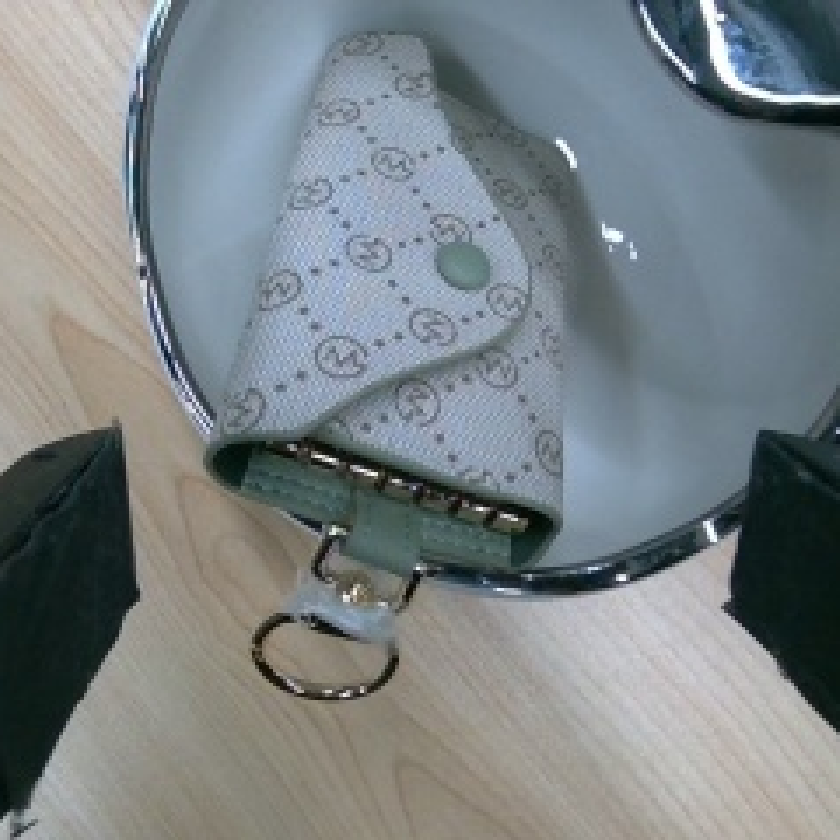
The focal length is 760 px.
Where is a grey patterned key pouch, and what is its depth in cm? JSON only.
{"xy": [390, 418], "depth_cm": 12.7}
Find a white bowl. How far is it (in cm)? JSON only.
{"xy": [729, 110], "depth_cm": 9.9}
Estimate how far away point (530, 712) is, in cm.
21.0
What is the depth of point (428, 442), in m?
0.13
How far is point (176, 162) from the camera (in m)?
0.15
